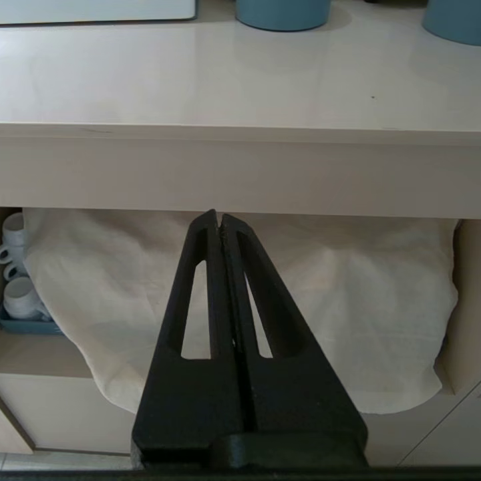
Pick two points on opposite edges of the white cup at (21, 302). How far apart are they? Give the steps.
Real size ≈ 7.5 cm
Edges: (10, 281), (30, 317)
Apparent size = sqrt((30 - 10)^2 + (317 - 281)^2) = 41 px
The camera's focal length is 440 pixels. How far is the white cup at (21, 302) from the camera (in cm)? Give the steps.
Depth = focal length * real size / apparent size = 440 * 7.5 / 41 = 80.5 cm
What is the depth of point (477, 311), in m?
0.66
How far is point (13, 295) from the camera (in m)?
0.78
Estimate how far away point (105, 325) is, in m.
0.74
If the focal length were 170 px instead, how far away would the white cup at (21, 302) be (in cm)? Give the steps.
Depth = focal length * real size / apparent size = 170 * 7.5 / 41 = 31.1 cm
